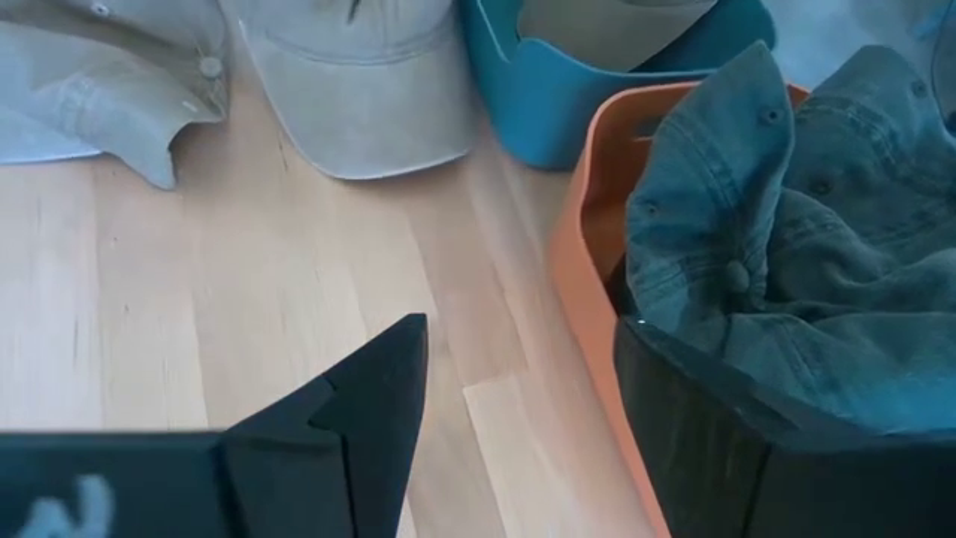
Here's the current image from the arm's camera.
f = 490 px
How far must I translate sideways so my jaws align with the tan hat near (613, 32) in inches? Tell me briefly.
Measured left/right from the fingertips, the tan hat near (613, 32) sits 3.8 inches right.
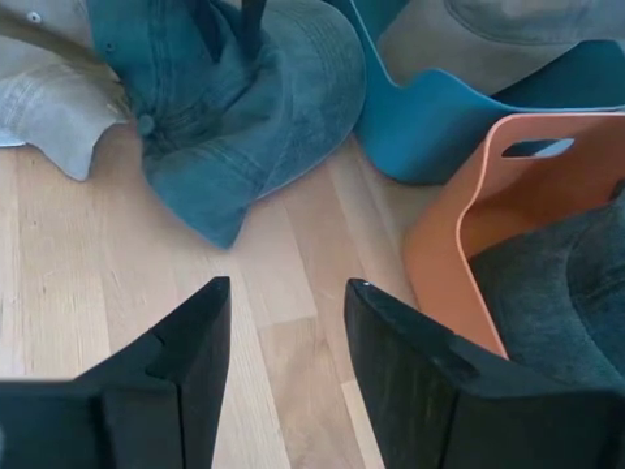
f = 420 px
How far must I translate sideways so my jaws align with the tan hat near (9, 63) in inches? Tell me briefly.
Measured left/right from the fingertips, the tan hat near (9, 63) sits 6.3 inches left.
